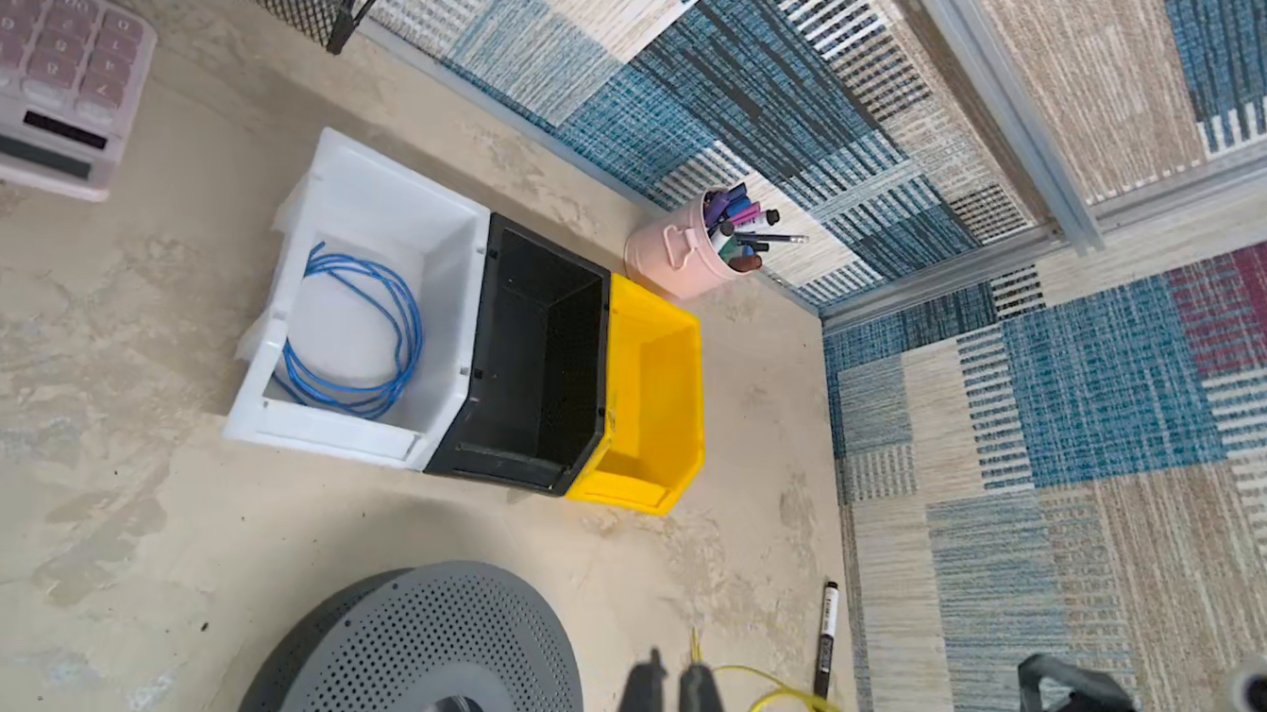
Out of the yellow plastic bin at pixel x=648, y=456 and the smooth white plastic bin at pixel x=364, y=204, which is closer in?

Should be the smooth white plastic bin.

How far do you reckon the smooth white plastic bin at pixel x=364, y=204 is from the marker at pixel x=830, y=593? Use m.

Somewhere around 0.683 meters.

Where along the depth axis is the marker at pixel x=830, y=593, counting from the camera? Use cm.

About 81.8 centimeters.

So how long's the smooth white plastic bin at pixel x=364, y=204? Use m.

I'd put the smooth white plastic bin at pixel x=364, y=204 at 0.186 meters.

